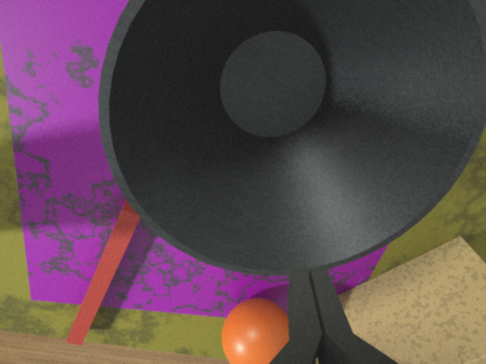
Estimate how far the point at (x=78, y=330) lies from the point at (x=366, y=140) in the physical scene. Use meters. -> approximately 0.257 metres
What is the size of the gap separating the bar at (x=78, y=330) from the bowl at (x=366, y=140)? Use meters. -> approximately 0.064 metres
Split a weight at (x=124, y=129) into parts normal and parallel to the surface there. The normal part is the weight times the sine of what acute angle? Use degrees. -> approximately 26 deg
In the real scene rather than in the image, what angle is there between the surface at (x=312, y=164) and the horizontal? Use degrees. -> approximately 57 deg
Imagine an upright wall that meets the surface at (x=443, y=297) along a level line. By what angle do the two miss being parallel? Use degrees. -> approximately 0 deg
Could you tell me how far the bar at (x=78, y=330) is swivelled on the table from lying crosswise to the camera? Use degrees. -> approximately 62 deg
